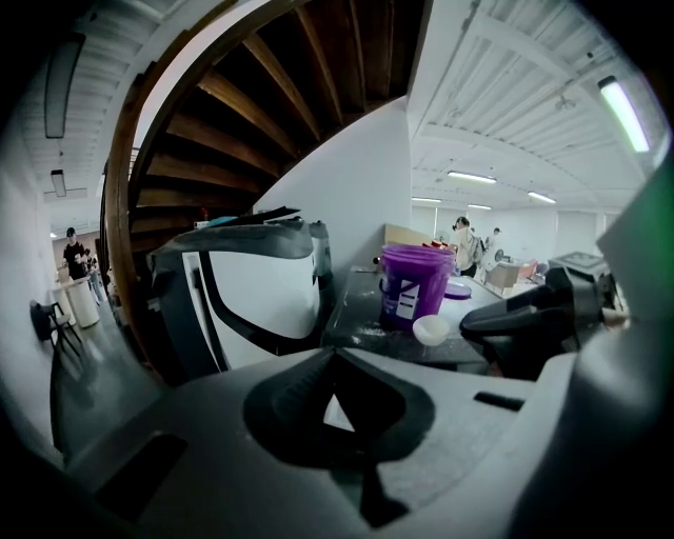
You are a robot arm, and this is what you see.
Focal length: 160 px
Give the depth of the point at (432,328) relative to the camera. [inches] Around 6.6 inches.
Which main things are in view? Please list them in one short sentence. The view includes a wooden staircase, a purple bucket, a small white cup-like object, a dark work surface, ceiling lights and several people in the background.
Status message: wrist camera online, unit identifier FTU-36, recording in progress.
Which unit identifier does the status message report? FTU-36
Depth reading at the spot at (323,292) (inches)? Around 48.0 inches.
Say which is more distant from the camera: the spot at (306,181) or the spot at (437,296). The spot at (306,181).
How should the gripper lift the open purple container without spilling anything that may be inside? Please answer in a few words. Keep it upright and lift slowly.
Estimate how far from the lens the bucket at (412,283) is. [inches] Around 11.1 inches.
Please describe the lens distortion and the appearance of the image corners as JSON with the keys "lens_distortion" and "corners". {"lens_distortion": "strong fisheye", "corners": "dark"}
